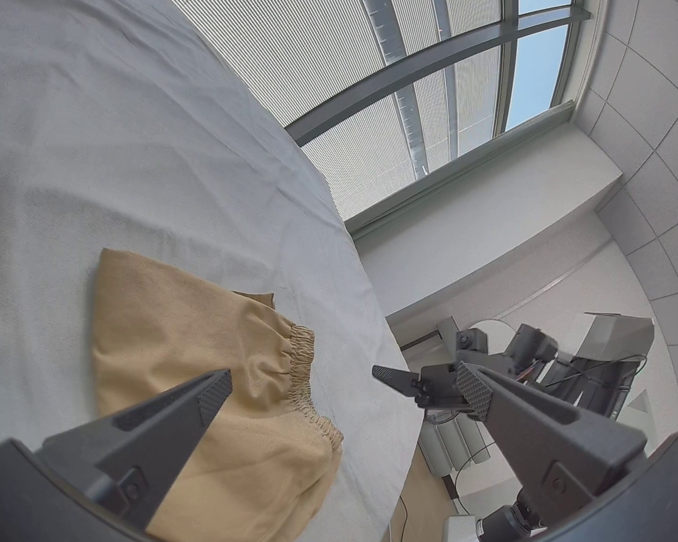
If I drew a straight line from the surface at x=475, y=239 to the surface at x=444, y=269, how long would it be? (in meters)
Answer:
0.4 m
3.8 m — is the surface at x=475, y=239 closer than that to the camera? Yes or no?
Answer:
yes
quick q: the surface at x=296, y=87 under 1.5 m from the cam? Yes or no?
Answer:
yes
Work out whether the surface at x=452, y=148 or the surface at x=392, y=42 is the more distant one.
Answer:
the surface at x=452, y=148
Checking: how far is the surface at x=444, y=269 from my camera right now? (in meters)
Answer:
1.9 m
The surface at x=239, y=59 is how far from the camera? (in meters)
Answer:
0.8 m
What's the distance from my viewpoint to the surface at x=517, y=160? (in meters)
Answer:
1.8 m
